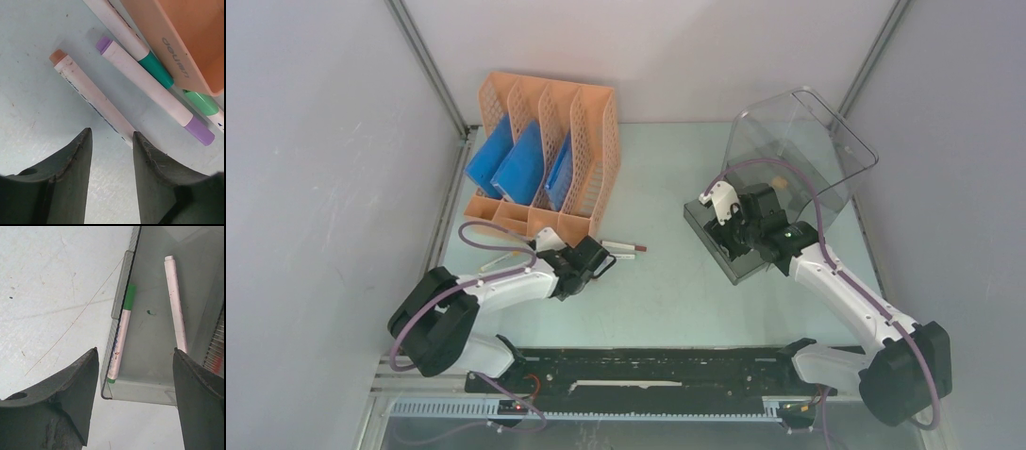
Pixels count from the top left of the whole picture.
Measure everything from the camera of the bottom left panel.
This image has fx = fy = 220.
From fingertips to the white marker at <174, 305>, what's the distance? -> The fingertips are 5.5 inches from the white marker at <174, 305>.
